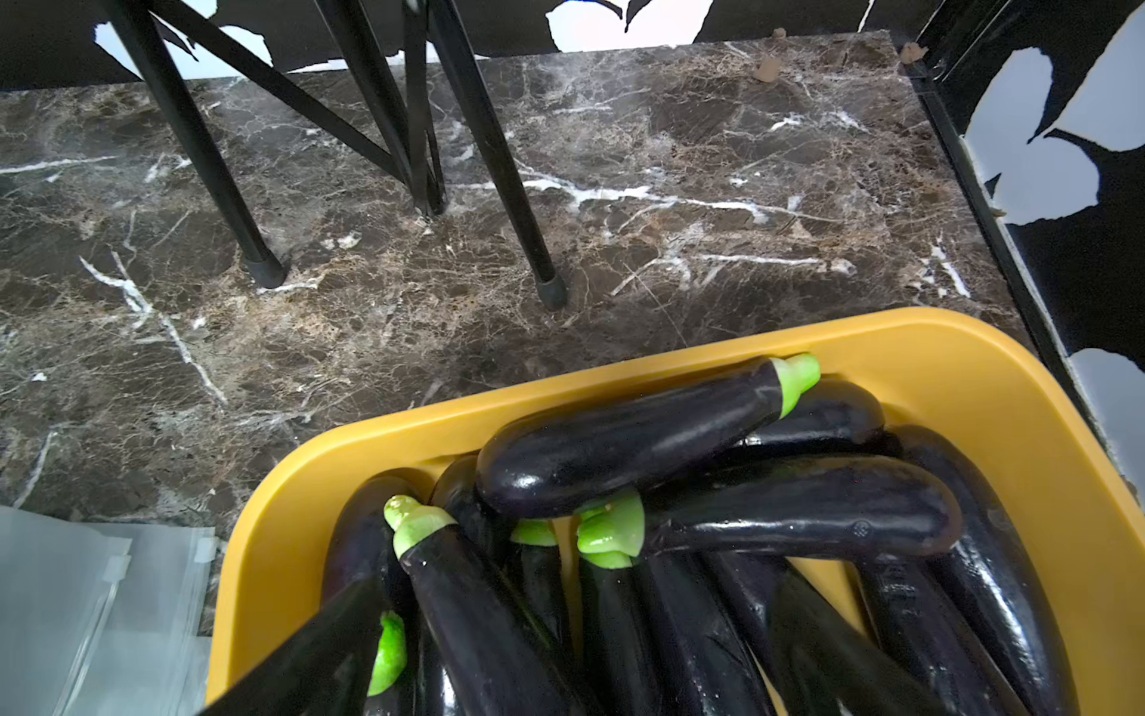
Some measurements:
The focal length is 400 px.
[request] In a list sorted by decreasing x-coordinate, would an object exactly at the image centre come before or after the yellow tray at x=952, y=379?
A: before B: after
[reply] B
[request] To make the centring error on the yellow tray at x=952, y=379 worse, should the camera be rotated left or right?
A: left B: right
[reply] A
